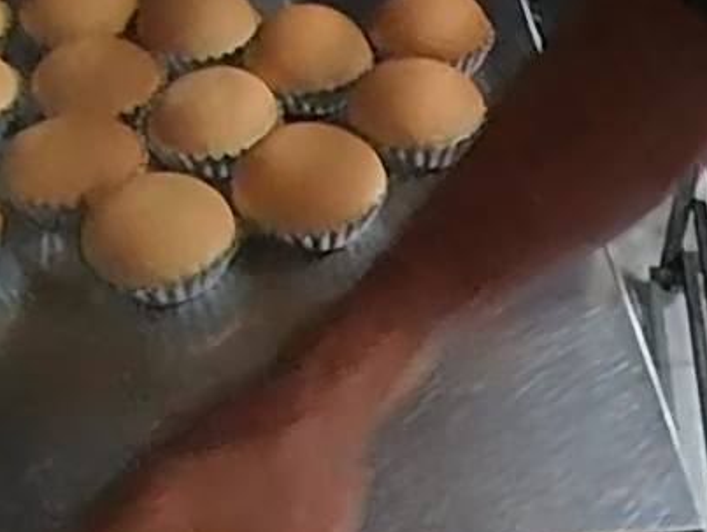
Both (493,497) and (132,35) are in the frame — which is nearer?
(493,497)

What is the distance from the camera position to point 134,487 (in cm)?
40.7

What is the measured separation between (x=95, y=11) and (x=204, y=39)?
4.71 inches

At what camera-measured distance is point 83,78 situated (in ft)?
2.609

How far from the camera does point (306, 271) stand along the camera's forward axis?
2.210 feet

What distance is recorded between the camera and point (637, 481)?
0.543m

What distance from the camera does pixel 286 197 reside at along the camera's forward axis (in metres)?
0.668

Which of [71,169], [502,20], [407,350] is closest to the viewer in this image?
[407,350]

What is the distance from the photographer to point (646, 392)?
1.916 ft

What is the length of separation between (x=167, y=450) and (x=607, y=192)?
0.640 ft

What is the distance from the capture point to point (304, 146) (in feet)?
2.210

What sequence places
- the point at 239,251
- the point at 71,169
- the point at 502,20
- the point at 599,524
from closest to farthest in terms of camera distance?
1. the point at 599,524
2. the point at 239,251
3. the point at 71,169
4. the point at 502,20

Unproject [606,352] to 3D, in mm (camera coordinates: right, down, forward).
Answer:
(145, 49, 606)

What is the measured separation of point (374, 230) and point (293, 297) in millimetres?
70

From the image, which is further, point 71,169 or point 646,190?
point 71,169

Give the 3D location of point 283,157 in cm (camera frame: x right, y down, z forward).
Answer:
(-4.4, -6.8, 67.0)

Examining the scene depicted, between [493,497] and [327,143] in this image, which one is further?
[327,143]

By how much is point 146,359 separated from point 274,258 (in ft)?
0.330

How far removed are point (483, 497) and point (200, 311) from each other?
21.7 cm

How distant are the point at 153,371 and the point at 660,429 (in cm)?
30.7

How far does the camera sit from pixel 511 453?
55.9 centimetres

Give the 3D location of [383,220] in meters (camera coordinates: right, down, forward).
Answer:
(0.020, -0.030, 0.716)

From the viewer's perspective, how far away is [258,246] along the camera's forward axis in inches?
25.55
